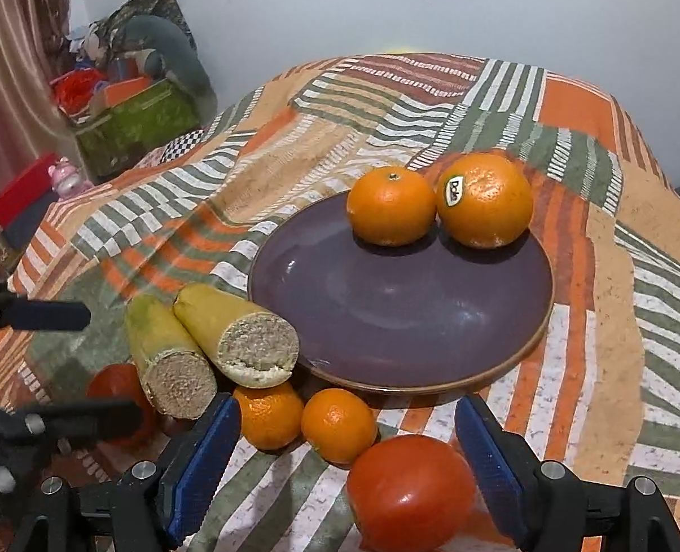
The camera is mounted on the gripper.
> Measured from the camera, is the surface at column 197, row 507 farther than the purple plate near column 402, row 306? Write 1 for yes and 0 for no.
0
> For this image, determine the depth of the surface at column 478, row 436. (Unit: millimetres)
about 86 mm
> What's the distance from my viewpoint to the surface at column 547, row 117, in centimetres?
about 36.2 cm
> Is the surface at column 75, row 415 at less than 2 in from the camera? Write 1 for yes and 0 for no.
0
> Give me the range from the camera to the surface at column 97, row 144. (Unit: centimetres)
about 119.5 cm
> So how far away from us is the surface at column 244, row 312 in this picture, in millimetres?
about 138 mm
